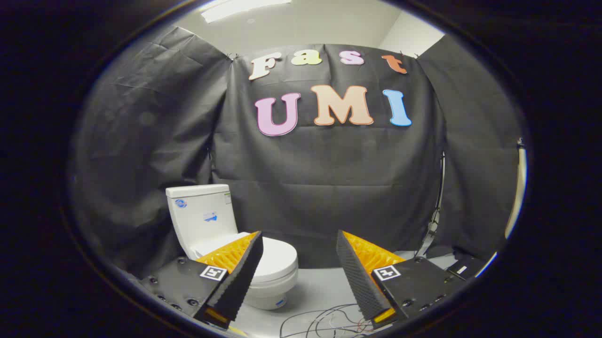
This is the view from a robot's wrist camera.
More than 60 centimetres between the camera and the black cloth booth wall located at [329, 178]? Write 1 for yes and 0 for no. 1
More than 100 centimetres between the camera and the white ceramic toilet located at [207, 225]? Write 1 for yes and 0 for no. 0
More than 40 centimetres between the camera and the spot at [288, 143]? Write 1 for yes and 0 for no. 1
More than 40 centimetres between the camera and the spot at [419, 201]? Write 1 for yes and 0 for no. 1
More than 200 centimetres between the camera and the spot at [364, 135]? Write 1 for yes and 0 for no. 0
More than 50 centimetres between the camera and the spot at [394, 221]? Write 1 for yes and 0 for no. 1
